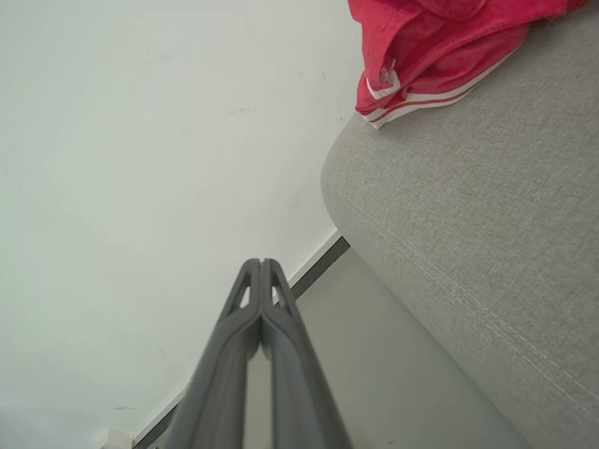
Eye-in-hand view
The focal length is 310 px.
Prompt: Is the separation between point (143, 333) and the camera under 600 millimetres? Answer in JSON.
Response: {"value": false}

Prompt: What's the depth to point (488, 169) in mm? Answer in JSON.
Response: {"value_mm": 223}

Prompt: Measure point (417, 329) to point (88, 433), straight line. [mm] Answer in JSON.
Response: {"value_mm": 1076}

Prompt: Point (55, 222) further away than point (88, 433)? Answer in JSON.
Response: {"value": false}

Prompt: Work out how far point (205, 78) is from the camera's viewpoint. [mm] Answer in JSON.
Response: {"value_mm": 576}

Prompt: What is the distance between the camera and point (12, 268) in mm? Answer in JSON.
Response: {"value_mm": 605}

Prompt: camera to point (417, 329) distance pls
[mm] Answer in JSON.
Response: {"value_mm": 570}

